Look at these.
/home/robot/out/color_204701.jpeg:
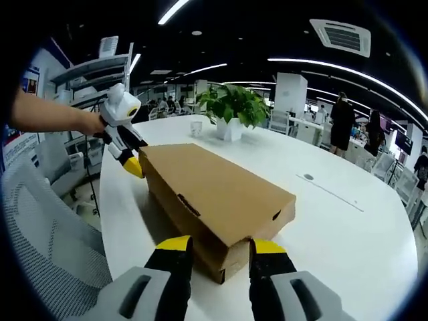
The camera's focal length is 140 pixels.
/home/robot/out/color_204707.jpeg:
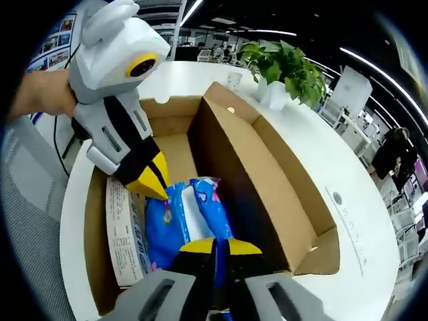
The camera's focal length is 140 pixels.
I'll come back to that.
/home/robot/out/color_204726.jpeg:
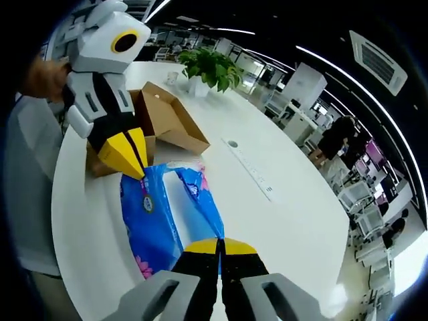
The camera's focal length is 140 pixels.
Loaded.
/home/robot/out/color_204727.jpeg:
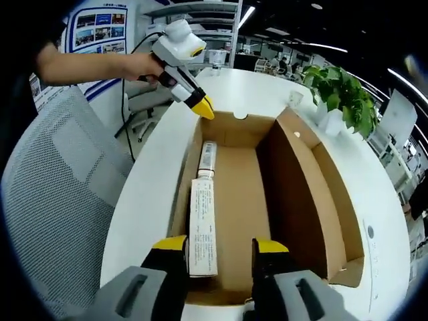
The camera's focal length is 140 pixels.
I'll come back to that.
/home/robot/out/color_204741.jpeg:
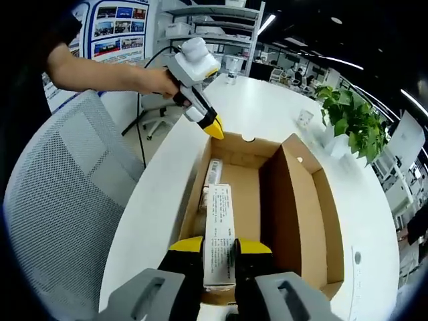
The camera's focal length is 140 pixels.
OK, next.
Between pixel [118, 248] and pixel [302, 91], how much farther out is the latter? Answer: 369 cm
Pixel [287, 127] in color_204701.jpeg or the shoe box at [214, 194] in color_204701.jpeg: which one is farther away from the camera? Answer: Pixel [287, 127] in color_204701.jpeg
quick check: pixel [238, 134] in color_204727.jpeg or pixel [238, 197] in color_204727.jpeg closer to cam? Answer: Pixel [238, 197] in color_204727.jpeg
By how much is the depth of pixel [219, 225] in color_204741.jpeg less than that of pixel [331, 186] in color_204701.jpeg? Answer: 27 cm
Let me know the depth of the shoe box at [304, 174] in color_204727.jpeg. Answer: 17 cm
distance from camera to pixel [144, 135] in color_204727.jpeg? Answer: 151 cm
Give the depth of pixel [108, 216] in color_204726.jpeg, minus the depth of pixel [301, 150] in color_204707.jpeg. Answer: -16 cm
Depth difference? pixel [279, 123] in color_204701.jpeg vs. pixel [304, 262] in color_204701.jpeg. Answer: 277 cm
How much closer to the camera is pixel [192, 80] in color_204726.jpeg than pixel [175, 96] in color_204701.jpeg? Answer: 494 cm
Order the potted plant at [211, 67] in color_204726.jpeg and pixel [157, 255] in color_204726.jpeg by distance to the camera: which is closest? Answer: Pixel [157, 255] in color_204726.jpeg
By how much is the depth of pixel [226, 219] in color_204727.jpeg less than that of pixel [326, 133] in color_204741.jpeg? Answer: 26 cm
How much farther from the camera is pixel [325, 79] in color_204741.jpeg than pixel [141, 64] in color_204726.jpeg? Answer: 263 cm
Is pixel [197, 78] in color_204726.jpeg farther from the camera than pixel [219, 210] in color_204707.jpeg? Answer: Yes
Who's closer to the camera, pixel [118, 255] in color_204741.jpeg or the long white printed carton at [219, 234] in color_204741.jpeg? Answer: The long white printed carton at [219, 234] in color_204741.jpeg
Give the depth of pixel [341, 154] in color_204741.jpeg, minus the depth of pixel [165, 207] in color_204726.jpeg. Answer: 33 cm
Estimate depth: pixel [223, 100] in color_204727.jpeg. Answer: 51 cm
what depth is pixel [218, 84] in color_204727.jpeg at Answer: 68 cm
